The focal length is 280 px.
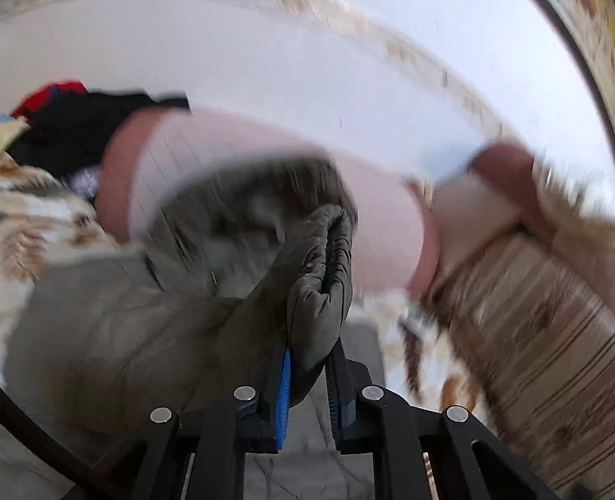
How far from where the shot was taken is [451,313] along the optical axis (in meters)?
0.62

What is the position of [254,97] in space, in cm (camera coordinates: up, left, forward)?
(39.0, 13.4, 61.9)

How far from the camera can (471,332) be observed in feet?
1.84

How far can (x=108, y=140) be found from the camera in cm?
43.2

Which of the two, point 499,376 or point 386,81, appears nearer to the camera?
point 499,376

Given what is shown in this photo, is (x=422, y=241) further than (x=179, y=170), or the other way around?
(x=422, y=241)

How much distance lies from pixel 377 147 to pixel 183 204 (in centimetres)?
60.3

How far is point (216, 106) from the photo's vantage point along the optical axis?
0.61 m

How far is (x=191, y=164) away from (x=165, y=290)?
0.745 feet

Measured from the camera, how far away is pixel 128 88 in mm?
516

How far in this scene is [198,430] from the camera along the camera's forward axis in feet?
0.20

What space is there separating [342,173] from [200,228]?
349 millimetres

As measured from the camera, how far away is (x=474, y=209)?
0.68 meters

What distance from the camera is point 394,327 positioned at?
0.54 meters

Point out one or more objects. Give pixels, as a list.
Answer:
- jacket (318, 283)

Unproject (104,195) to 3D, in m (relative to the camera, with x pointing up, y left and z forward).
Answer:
(0.113, 0.390, 0.420)

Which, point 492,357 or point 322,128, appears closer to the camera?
point 492,357

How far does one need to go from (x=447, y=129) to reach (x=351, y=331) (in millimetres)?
707
